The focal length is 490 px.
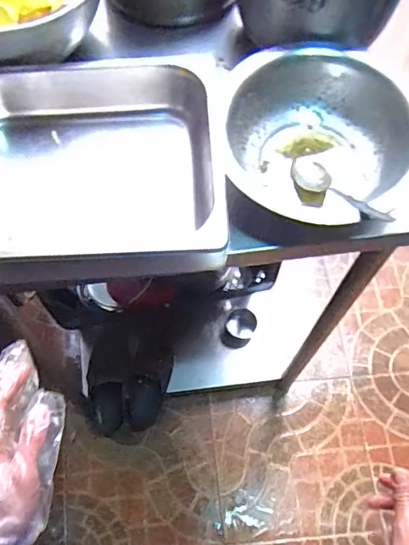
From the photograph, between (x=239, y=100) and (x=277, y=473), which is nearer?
(x=239, y=100)

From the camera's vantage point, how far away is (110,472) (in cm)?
120.5

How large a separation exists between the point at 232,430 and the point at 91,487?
1.297ft

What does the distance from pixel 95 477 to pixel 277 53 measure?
1.04m

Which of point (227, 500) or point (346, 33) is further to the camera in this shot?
point (227, 500)

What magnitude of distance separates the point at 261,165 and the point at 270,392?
826 millimetres

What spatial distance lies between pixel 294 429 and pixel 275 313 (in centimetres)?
35.3

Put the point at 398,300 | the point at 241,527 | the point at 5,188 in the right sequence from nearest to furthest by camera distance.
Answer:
the point at 5,188
the point at 241,527
the point at 398,300

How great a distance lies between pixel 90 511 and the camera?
1157 millimetres

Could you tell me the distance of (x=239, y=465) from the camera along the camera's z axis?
121.6 cm

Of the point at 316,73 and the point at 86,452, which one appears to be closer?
the point at 316,73

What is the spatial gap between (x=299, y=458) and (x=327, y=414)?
14.0 cm

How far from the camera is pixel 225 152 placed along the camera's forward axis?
56.8 centimetres

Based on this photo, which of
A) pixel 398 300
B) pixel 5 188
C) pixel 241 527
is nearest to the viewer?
pixel 5 188

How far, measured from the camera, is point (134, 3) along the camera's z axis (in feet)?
2.47

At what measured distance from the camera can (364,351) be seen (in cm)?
137.9

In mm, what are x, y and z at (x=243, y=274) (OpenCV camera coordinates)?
(98, 12, 1287)

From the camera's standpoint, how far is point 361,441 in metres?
1.26

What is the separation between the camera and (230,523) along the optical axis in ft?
3.77

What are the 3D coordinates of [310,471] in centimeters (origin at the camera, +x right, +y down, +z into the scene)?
(27.0, 50.8, 121.8)

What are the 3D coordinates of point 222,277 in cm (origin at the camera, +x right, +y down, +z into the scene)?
(4.3, 1.8, 126.0)

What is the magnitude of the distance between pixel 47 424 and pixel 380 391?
3.750 ft

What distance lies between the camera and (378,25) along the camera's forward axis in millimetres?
689
